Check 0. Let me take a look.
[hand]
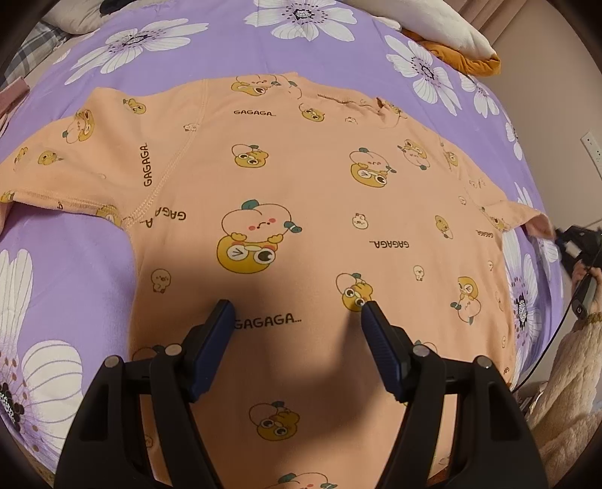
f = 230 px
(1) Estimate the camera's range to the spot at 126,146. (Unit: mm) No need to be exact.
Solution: Approximately 112 millimeters.
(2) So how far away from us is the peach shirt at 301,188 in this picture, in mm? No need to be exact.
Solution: Estimated at 147 millimeters.
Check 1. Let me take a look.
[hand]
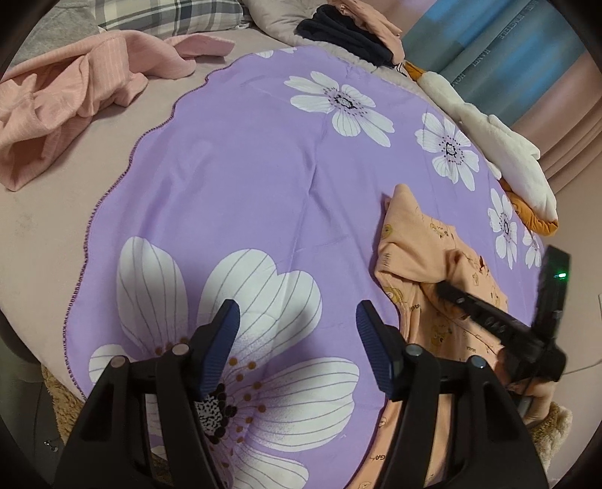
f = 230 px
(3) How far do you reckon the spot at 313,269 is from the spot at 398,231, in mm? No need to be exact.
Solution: ~109 millimeters
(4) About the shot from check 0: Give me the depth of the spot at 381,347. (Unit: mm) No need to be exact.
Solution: I'd say 85 millimeters.
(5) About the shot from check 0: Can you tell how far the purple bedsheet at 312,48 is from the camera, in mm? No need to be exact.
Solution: I'd estimate 260 millimeters.
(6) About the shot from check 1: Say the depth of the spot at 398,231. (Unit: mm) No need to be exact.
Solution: It's 234 millimeters away.
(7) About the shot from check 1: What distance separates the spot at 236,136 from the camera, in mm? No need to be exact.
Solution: 225 millimeters.
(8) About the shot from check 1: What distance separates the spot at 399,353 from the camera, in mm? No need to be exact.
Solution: 75 millimeters.
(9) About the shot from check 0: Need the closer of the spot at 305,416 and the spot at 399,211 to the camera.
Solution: The spot at 305,416 is closest.
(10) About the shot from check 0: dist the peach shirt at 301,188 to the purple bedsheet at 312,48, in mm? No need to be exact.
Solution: About 291 millimeters.
